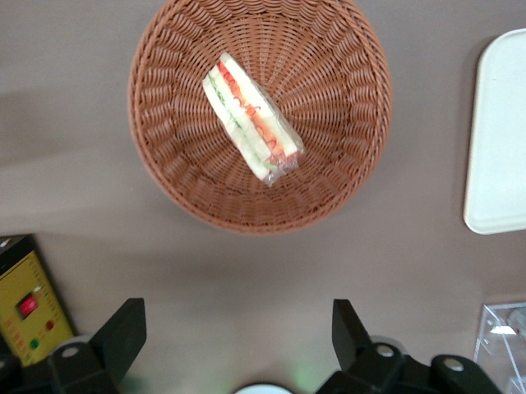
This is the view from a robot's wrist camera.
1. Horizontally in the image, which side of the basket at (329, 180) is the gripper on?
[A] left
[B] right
[A]
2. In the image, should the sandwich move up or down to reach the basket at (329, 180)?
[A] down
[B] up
[A]
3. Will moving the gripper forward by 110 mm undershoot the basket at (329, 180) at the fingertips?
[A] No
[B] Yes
[B]
